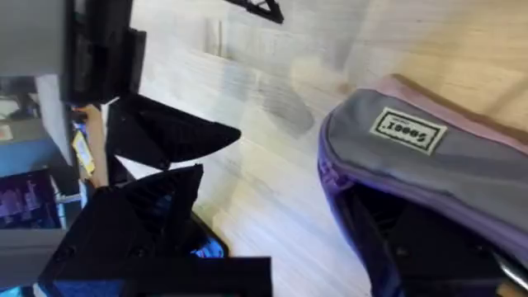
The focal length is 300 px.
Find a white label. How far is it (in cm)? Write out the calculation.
Pixel: (398, 126)
Edges: (376, 120), (438, 140)
Size in the image = √((438 − 376)² + (140 − 120)²) = 65 px
True size ≈ 3.8 cm
Distance from the camera = focal length × true size ÷ size in the image = 300 × 3.8 ÷ 65 = 17.5 cm
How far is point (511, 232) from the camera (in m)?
0.13
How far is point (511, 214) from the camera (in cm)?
12.2
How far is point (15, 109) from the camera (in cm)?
329.0
